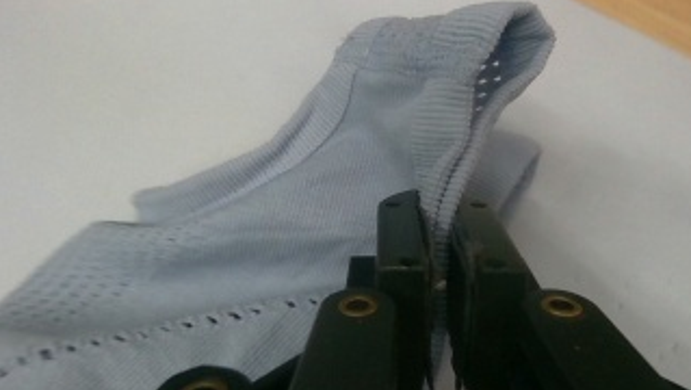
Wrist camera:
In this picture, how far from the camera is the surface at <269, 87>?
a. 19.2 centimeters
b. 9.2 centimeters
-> a
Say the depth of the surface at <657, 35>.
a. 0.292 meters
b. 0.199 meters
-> b
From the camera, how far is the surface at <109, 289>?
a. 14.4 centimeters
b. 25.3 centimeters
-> a
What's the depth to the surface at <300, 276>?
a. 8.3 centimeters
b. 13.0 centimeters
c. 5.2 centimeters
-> b
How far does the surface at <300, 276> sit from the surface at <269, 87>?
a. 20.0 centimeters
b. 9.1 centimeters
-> b
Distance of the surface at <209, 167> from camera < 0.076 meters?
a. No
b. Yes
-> a
